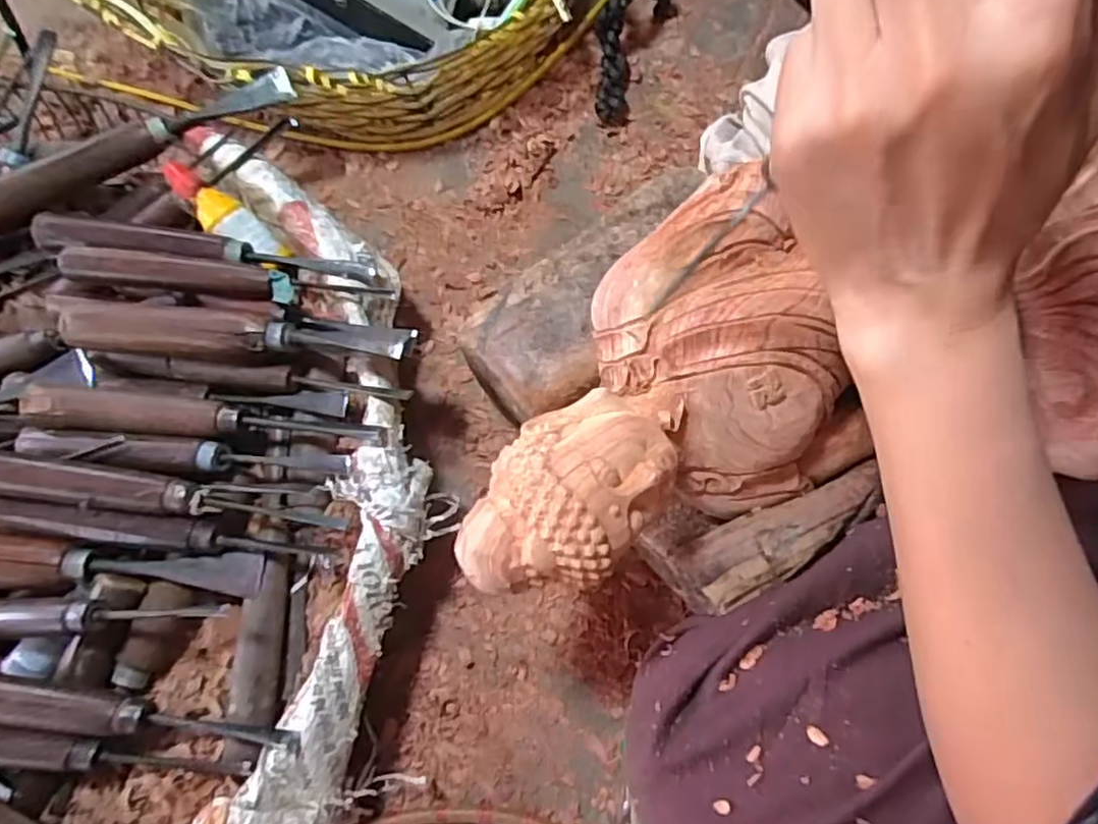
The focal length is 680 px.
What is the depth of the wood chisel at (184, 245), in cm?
37.9
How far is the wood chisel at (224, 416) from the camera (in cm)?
35.6
